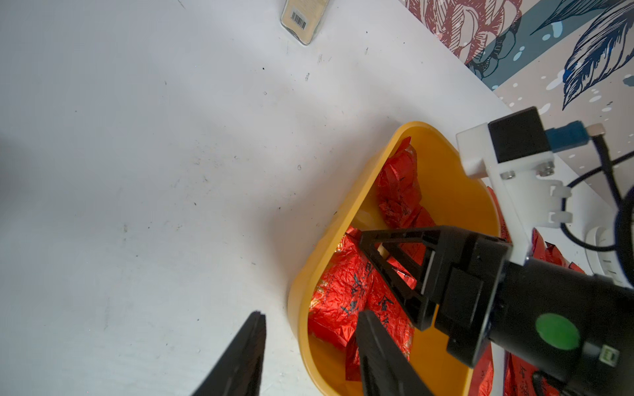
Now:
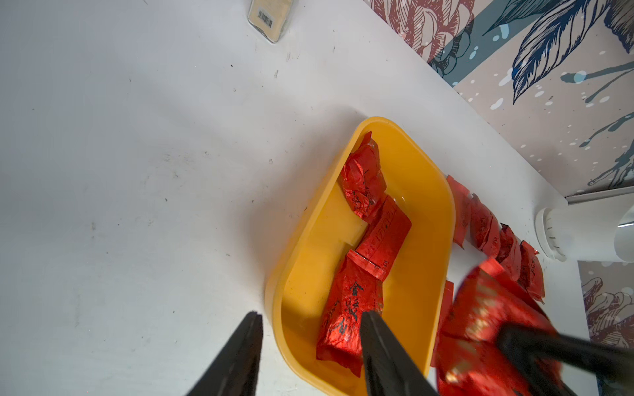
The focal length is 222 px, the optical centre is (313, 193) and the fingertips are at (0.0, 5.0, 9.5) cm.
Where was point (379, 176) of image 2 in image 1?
[415, 184]
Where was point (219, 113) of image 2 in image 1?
[248, 117]
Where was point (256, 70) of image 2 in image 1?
[287, 73]
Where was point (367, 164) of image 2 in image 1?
[403, 171]
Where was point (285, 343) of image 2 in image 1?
[311, 360]
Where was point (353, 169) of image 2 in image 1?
[389, 175]
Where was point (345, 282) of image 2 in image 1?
[373, 297]
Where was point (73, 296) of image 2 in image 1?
[103, 298]
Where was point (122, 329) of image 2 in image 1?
[147, 334]
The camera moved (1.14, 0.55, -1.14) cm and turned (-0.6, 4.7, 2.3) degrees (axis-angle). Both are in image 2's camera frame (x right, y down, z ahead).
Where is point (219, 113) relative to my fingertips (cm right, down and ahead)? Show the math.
In image 1: (248, 117)
Lens distortion: small
With the camera's turn undone = (248, 117) rotated by (0.6, -4.7, -2.3) degrees = (224, 115)
Parallax in x = 224 - 219 = 5 px, too small to triangulate
Depth ~ 23.0 cm
Right of the camera ~ -9.8 cm
Down from the camera ~ -7.8 cm
From the fingertips = (right, down, depth) - fingertips = (-9.8, -7.8, 23.0) - (0.0, 5.0, 9.5) = (-9.8, -12.8, 13.5) cm
If I closed now, would that point be between the fingertips? no
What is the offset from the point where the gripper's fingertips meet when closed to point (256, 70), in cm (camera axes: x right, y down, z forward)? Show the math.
In image 1: (287, 73)
Lens distortion: small
With the camera's turn undone = (287, 73) rotated by (0.6, -4.7, -2.3) degrees = (263, 70)
Parallax in x = 263 - 256 = 7 px, too small to triangulate
Depth ~ 26.3 cm
Right of the camera ~ -6.7 cm
Down from the camera ~ -13.7 cm
From the fingertips = (right, down, depth) - fingertips = (-6.7, -13.7, 26.3) - (0.0, 5.0, 9.5) = (-6.7, -18.7, 16.8) cm
If I closed now, would that point be between the fingertips? no
